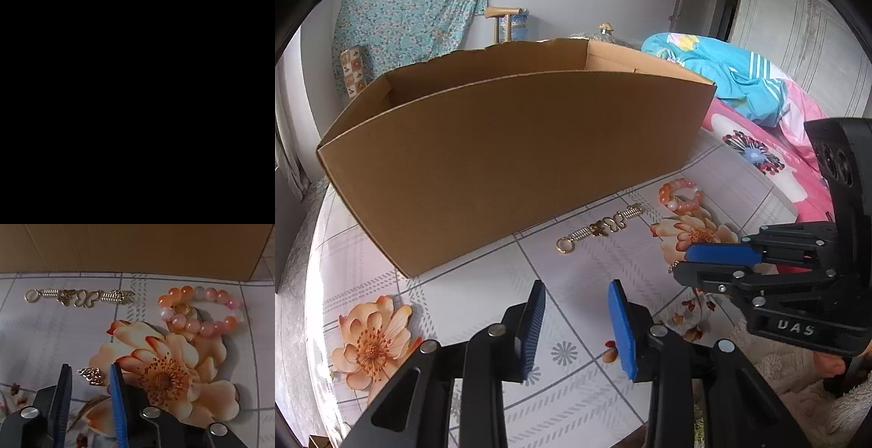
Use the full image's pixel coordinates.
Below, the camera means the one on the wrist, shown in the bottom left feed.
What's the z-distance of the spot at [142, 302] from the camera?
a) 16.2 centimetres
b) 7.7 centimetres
a

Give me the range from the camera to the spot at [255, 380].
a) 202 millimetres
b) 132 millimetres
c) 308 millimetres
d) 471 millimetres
b

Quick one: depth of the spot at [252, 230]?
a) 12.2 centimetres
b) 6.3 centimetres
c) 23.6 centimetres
a

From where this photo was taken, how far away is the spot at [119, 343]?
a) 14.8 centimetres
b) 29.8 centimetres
a

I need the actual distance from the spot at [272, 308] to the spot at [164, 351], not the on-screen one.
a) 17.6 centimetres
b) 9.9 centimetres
b

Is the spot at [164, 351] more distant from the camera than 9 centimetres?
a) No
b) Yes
b

